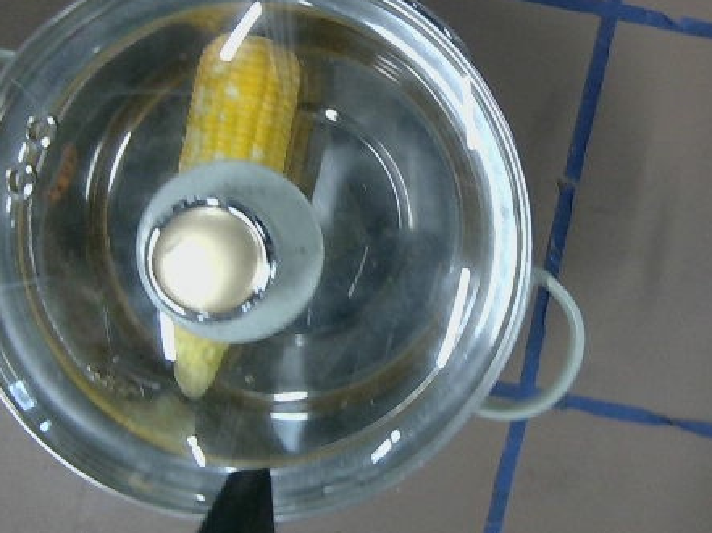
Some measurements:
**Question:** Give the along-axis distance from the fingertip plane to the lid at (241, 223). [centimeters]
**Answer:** 10.2 cm.

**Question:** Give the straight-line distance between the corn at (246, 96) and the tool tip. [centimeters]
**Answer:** 24.2 cm.

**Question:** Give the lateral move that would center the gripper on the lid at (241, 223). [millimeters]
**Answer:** 81 mm left.

